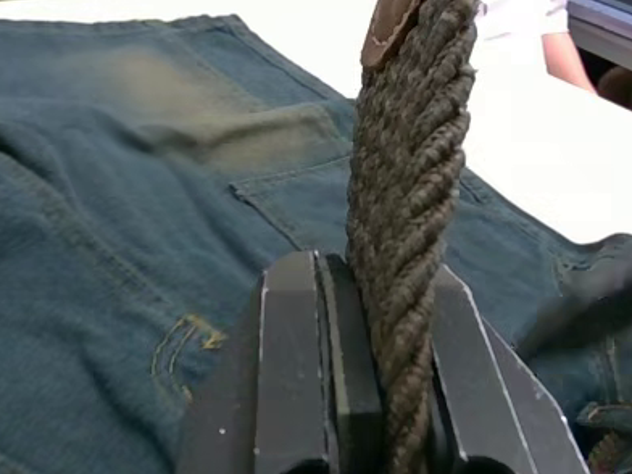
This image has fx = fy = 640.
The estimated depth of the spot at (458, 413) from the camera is 58 mm.
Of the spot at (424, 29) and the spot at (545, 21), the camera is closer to the spot at (424, 29).
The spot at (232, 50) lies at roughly 502 mm from the camera.
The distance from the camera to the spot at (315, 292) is 74 mm.
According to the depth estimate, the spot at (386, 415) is 61 mm from the camera.
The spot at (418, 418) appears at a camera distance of 60 mm.
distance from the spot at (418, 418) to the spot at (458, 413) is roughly 4 mm
